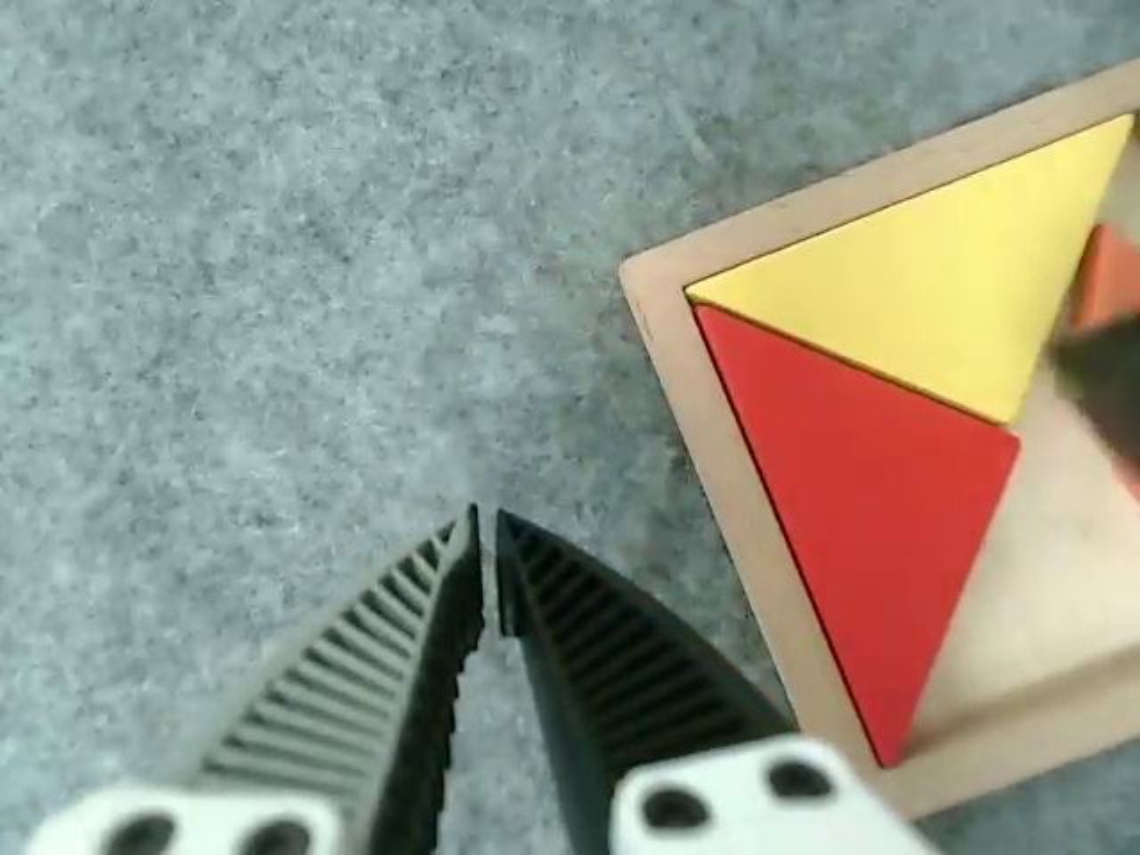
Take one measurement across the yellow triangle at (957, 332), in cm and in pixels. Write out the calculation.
Physical span ≈ 4.8 cm
Opposite edges: (905, 199), (992, 421)
Apparent span = √((992 - 905)² + (421 - 199)²) = 238 px
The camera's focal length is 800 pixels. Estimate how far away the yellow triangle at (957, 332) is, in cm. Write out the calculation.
Distance from the camera = focal length × physical span / apparent span = 800 × 4.8 / 238 = 16.1 cm
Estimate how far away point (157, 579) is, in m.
0.170
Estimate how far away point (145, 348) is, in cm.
17.6
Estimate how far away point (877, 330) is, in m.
0.163
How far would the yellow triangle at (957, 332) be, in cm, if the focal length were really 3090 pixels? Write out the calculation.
Distance from the camera = focal length × physical span / apparent span = 3090 × 4.8 / 238 = 62.3 cm
